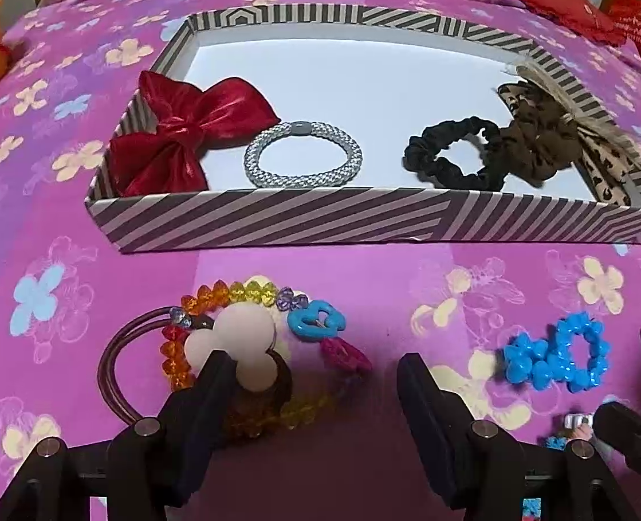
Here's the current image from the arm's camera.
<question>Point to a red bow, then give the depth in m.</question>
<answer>column 187, row 131, 0.164 meters</answer>
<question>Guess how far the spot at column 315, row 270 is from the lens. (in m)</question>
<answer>0.149</answer>
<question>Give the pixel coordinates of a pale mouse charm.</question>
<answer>column 239, row 343</answer>
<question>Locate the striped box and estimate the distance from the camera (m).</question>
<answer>column 376, row 228, 0.144 meters</answer>
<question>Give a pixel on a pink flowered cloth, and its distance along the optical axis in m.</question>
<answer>column 32, row 246, 0.150 meters</answer>
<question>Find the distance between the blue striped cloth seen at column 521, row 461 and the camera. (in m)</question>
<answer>No blue striped cloth visible.</answer>
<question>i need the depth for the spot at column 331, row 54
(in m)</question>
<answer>0.251</answer>
